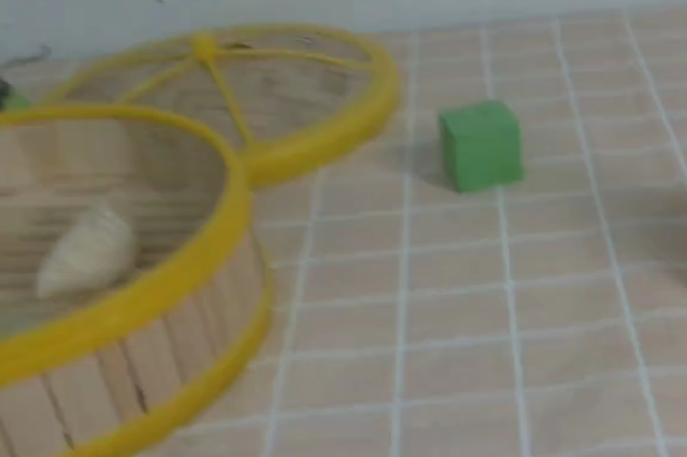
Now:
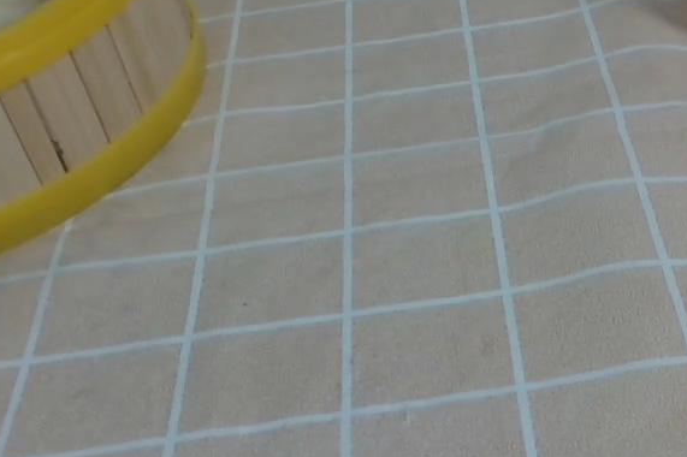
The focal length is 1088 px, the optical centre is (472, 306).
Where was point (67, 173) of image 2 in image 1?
[145, 415]
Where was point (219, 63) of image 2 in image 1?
[283, 307]
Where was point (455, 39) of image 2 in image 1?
[496, 295]
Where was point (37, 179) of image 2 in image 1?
[118, 420]
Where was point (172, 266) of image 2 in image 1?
out of view
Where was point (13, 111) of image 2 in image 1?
[104, 359]
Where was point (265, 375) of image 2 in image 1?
out of view
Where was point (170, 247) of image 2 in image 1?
out of view
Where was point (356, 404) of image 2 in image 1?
out of view
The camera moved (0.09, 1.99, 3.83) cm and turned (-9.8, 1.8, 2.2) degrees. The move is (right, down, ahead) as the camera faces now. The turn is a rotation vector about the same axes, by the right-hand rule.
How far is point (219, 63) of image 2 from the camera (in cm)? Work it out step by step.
In image 1: (283, 307)
Lens distortion: small
With the camera's turn undone = (283, 307) rotated by (9.8, -1.8, -2.2) degrees = (241, 127)
Parallax in y = 127 - 63 = 64 px
Pixels from centre = 127 - 306 = -179 px
Depth = (focal length * move down - pixels from centre * move ahead) / parallax = (1088 * 1.99 - (-179) * 3.83) / 64 = (2165.12 - (-685.57)) / 64 = 2850.69 / 64 = 44.5 cm
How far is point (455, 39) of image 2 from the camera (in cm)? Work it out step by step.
In image 1: (496, 295)
Lens distortion: small
With the camera's turn undone = (496, 295) rotated by (9.8, -1.8, -2.2) degrees = (458, 107)
Parallax in y = 107 - 39 = 68 px
Pixels from centre = 107 - 306 = -199 px
Depth = (focal length * move down - pixels from centre * move ahead) / parallax = (1088 * 1.99 - (-199) * 3.83) / 68 = (2165.12 - (-762.17)) / 68 = 2927.29 / 68 = 43.0 cm
